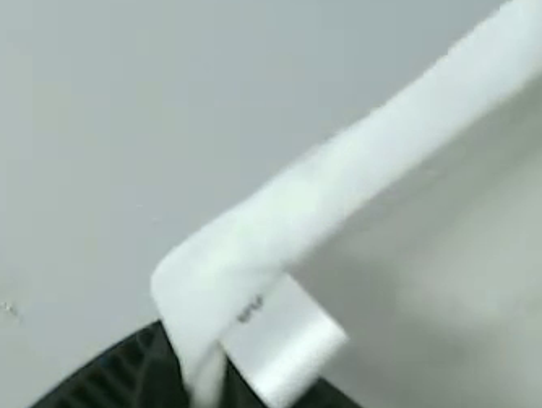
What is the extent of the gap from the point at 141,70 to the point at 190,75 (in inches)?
1.39

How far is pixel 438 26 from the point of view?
53.0 cm

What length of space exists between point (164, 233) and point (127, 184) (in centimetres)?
5.3

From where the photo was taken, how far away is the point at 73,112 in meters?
0.539

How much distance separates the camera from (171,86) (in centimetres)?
53.6

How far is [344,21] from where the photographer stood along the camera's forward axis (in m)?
0.522

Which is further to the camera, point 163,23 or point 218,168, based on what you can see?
point 218,168

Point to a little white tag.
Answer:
(281, 338)

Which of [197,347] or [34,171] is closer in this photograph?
[197,347]

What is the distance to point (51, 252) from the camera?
594 millimetres

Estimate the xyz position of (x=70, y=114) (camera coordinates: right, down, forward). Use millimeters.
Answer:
(-149, -66, 540)

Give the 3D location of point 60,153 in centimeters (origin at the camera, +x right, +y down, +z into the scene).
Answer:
(-16.1, -3.8, 55.3)

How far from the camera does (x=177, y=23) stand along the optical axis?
0.515 metres

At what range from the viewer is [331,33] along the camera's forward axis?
0.525 m

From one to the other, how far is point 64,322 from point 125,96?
0.216 m

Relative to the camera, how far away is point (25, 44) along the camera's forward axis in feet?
1.687

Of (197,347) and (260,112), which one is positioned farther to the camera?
(260,112)

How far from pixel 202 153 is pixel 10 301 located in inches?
8.40
